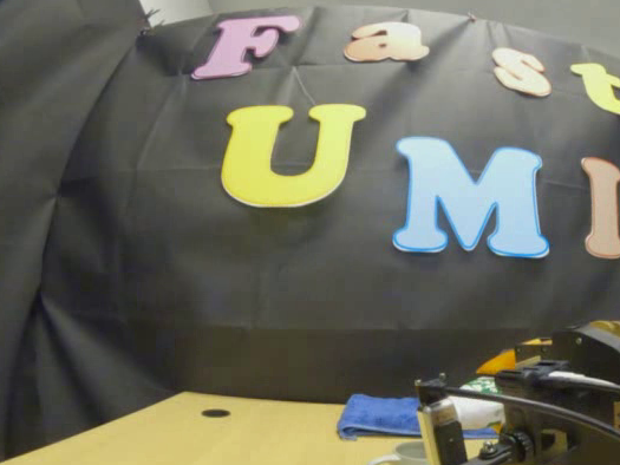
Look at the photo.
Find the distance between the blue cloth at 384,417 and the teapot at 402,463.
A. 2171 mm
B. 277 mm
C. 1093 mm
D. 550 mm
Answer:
B.
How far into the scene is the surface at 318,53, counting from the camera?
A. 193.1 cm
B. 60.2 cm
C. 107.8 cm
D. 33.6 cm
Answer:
C.
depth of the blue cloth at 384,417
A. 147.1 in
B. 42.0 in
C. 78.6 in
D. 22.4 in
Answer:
D.
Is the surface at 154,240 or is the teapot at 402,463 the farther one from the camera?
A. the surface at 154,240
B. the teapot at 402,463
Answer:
A.
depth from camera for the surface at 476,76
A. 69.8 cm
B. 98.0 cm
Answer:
B.
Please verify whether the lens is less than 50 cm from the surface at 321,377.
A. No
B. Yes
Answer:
A.
